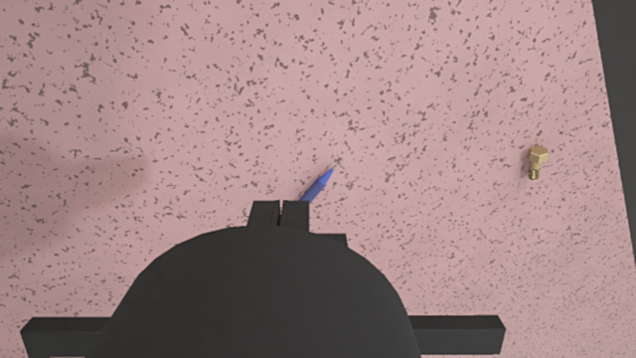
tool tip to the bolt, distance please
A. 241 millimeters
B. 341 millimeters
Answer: A
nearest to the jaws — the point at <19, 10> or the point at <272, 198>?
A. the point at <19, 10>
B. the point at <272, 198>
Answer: B
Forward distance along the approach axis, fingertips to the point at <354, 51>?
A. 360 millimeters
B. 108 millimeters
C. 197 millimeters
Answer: B
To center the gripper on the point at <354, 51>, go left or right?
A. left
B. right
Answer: B
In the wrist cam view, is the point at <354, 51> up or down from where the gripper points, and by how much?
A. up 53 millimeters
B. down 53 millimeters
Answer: A
